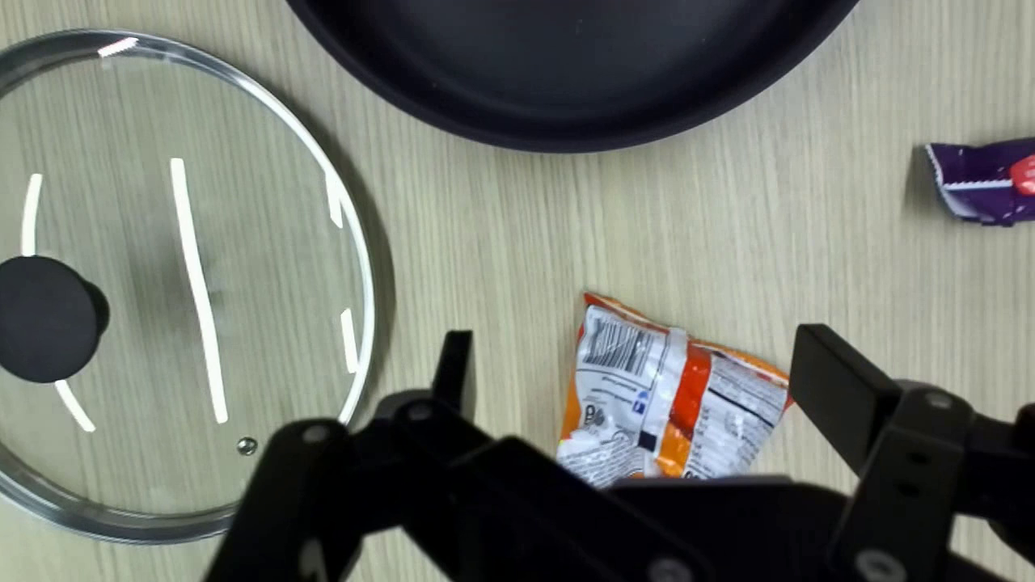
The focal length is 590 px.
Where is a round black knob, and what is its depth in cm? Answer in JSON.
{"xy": [52, 301], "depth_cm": 26.1}
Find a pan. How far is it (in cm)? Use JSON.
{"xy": [540, 75], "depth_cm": 29.4}
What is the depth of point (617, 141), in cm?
24.2
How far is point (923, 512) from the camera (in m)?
0.077
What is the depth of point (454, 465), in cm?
9.5
